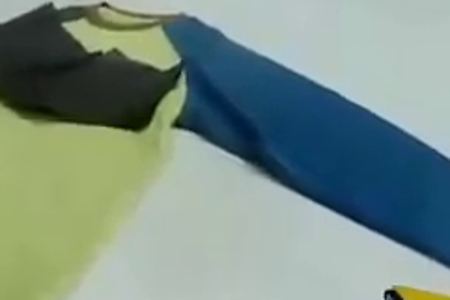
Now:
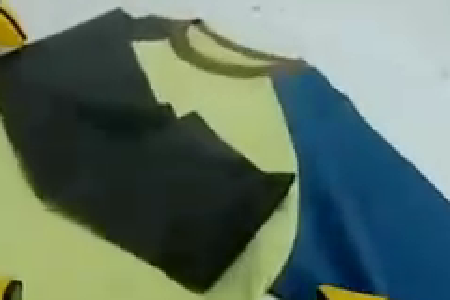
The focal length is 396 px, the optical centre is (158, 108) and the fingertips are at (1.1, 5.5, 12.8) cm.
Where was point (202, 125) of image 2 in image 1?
[118, 54]
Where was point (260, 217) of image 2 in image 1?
[163, 90]
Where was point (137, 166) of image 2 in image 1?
[80, 83]
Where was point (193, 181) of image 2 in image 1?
[117, 81]
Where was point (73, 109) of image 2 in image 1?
[30, 60]
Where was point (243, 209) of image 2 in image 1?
[153, 89]
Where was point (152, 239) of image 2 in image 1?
[99, 113]
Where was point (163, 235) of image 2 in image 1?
[105, 109]
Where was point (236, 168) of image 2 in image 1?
[143, 71]
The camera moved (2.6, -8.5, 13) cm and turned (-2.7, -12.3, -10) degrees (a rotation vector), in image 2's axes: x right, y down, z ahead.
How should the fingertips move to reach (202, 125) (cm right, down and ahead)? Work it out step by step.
In image 1: (118, 54)
Lens distortion: small
With the camera's turn undone = (118, 54) rotated by (2.7, 12.3, 10) degrees = (215, 36)
Disparity in y = 36 - 125 = -89 px
Pixels from centre = 36 - 108 = -72 px
Depth = (focal length * move down - pixels from centre * move ahead) / disparity = (396 * (-8.5) - (-72) * 13) / (-89) = (-3366 - (-936)) / (-89) = -2430 / (-89) = 27.3 cm
Right of the camera = (x - centre x) * depth / focal length = (202 - 158) * 27.3 / 396 = 3.0 cm
Down from the camera = (y - centre y) * depth / focal length = (125 - 108) * 27.3 / 396 = 1.2 cm
From the fingertips = (right, down, depth) - fingertips = (3.0, 1.2, 27.3) - (1.1, 5.5, 12.8) = (1.9, -4.3, 14.5) cm
Is that point where the fingertips would close? no
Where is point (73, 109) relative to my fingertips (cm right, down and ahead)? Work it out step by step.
In image 1: (30, 60)
Lens distortion: small
With the camera's turn undone = (30, 60) rotated by (2.7, 12.3, 10) degrees = (129, 30)
Disparity in y = 30 - 109 = -79 px
Pixels from centre = 30 - 108 = -78 px
Depth = (focal length * move down - pixels from centre * move ahead) / disparity = (396 * (-8.5) - (-78) * 13) / (-79) = (-3366 - (-1014)) / (-79) = -2352 / (-79) = 29.8 cm
Right of the camera = (x - centre x) * depth / focal length = (73 - 158) * 29.8 / 396 = -6.4 cm
Down from the camera = (y - centre y) * depth / focal length = (109 - 108) * 29.8 / 396 = 0.1 cm
From the fingertips = (right, down, depth) - fingertips = (-6.4, 0.1, 29.8) - (1.1, 5.5, 12.8) = (-7.5, -5.4, 17.0) cm
Is that point where the fingertips would close? no
